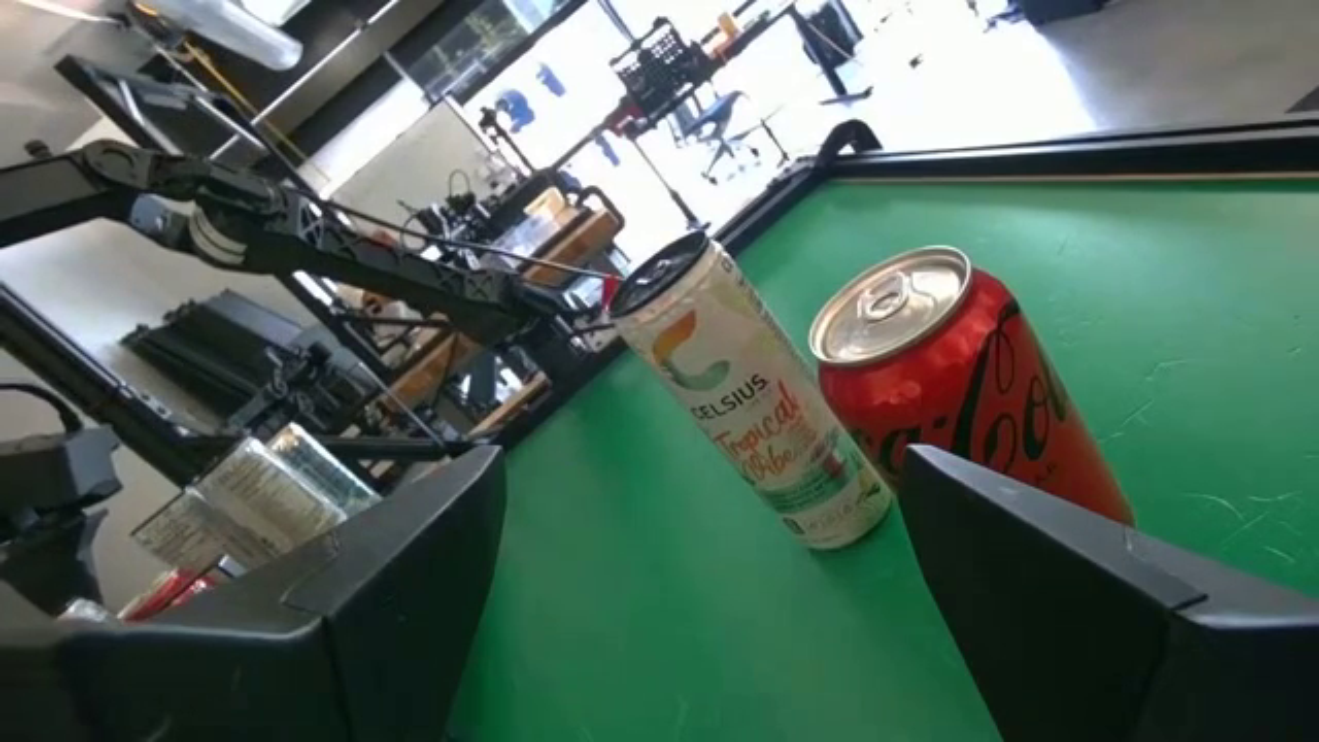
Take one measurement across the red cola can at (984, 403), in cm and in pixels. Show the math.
Physical size ≈ 5.8 cm
Edge pixels: (877, 463), (1052, 367)
Size in pixels = √((1052 − 877)² + (463 − 367)²) = 200 px
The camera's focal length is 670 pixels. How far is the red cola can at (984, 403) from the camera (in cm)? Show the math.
Depth = focal length × physical size ÷ size in pixels = 670 × 5.8 ÷ 200 = 19.4 cm
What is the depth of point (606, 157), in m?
3.61
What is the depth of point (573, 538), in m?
0.51
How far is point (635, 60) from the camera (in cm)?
357.7
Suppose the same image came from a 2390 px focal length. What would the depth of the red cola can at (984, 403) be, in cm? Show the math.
Depth = focal length × physical size ÷ size in pixels = 2390 × 5.8 ÷ 200 = 69.3 cm
